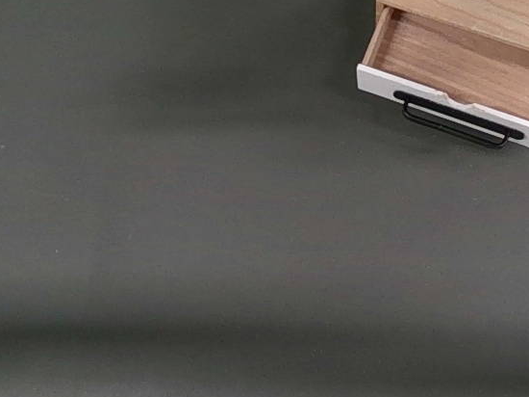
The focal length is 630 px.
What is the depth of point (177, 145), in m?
1.115
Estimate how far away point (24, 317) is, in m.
1.015
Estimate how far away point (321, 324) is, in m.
1.001
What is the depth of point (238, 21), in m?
1.199
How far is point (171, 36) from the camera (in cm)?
119.3
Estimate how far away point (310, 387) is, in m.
0.969
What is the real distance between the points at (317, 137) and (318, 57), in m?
0.157
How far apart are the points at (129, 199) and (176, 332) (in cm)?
24.0
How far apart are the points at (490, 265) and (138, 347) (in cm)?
57.9
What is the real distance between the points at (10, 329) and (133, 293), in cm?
20.1
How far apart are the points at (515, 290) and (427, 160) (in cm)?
25.4
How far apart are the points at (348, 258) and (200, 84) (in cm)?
41.7
